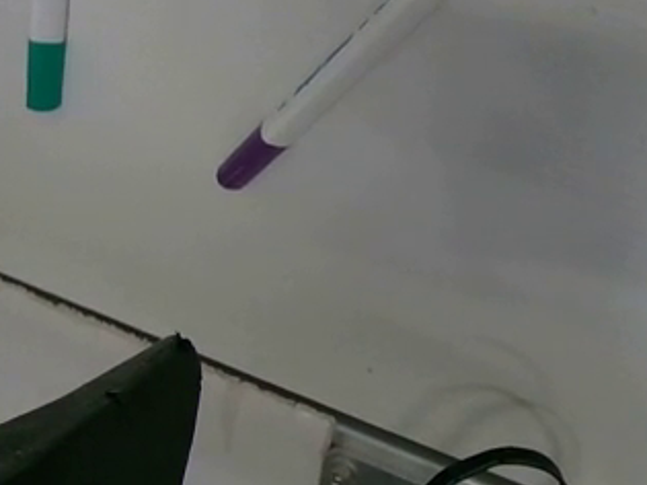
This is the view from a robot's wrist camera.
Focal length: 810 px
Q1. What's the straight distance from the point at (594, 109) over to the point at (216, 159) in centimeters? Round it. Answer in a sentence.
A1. My estimate is 15 centimetres.

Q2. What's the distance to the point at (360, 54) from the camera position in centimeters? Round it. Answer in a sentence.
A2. I'd say 27 centimetres.

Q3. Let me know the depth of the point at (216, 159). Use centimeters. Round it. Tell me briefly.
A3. Approximately 32 centimetres.

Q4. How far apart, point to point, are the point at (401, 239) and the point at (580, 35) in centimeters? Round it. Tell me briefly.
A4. Close to 10 centimetres.

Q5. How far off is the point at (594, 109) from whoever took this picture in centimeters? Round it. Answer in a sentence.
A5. I'd estimate 25 centimetres.

